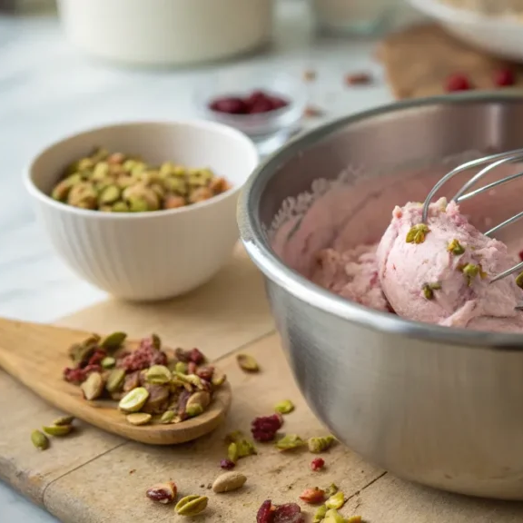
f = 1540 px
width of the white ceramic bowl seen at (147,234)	107 millimetres
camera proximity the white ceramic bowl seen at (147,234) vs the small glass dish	the white ceramic bowl
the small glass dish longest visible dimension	70 millimetres
